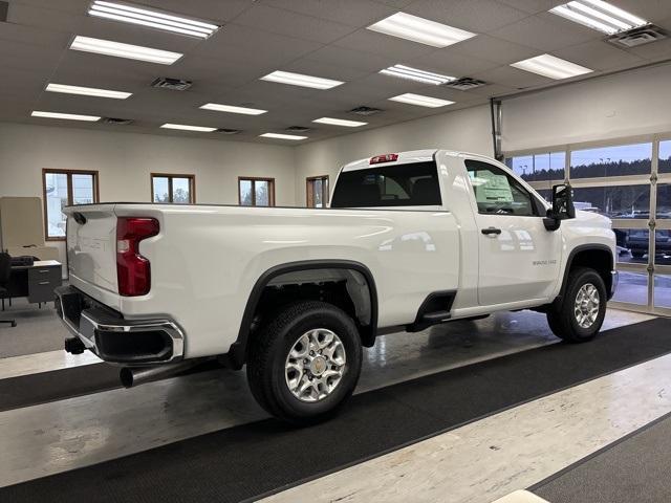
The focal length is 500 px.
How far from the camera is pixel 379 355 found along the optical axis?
451 centimetres

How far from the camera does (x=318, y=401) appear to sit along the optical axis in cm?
292

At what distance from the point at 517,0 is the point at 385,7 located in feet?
4.01

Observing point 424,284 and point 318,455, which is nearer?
point 318,455

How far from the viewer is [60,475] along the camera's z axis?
2.45 m

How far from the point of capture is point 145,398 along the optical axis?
3.50 meters

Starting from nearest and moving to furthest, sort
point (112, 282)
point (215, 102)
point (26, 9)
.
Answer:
point (112, 282) < point (26, 9) < point (215, 102)

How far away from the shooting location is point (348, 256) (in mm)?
2979

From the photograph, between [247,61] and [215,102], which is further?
[215,102]

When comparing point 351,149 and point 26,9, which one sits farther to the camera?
point 351,149

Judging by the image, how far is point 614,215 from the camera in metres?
7.04

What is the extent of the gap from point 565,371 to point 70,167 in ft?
36.2

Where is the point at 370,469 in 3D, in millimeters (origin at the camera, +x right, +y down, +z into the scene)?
(173, 1079, 2451)

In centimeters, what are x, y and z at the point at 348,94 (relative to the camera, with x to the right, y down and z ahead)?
(22, -262, 830)

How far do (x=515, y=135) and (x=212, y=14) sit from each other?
5.58 metres

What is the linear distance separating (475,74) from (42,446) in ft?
22.1

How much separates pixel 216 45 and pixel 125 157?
705 centimetres

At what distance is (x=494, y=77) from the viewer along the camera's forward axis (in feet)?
23.7

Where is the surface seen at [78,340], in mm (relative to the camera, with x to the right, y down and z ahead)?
(-1521, 524, 2936)

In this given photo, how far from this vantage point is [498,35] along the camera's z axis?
5527 millimetres

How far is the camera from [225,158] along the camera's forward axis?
13.3 metres

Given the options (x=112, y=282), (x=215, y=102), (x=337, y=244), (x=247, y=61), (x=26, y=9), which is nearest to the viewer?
(x=112, y=282)

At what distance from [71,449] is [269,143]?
38.4 ft
